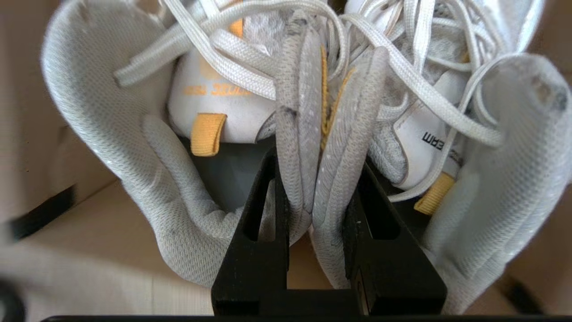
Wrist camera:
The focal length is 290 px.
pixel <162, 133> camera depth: 14.1 centimeters
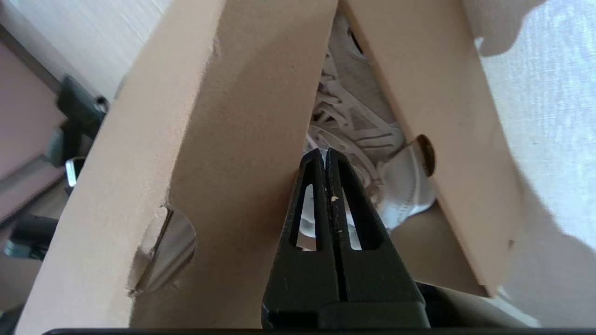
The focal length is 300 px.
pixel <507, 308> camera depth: 46.2 centimeters
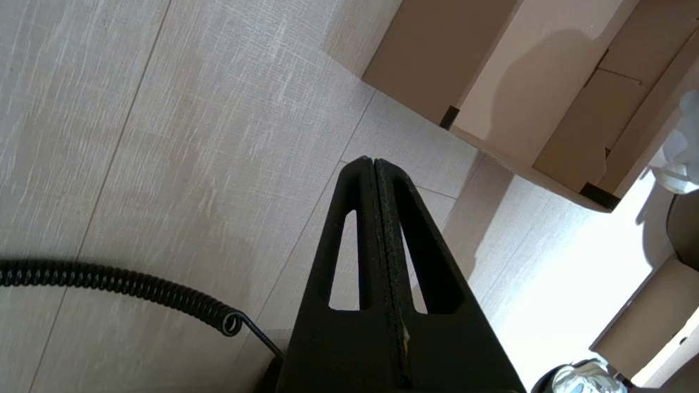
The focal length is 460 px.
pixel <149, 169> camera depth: 37.3 centimeters
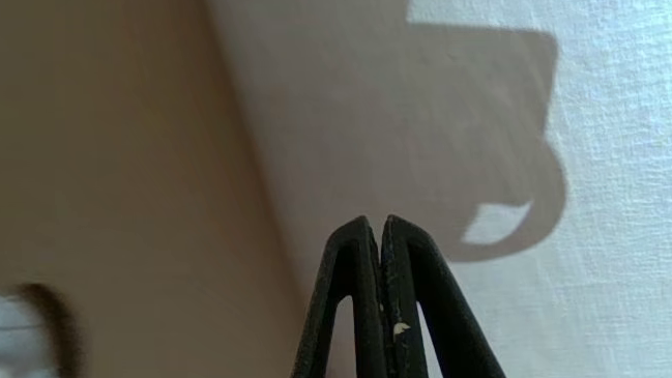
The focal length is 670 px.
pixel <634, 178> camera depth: 20.4 centimeters
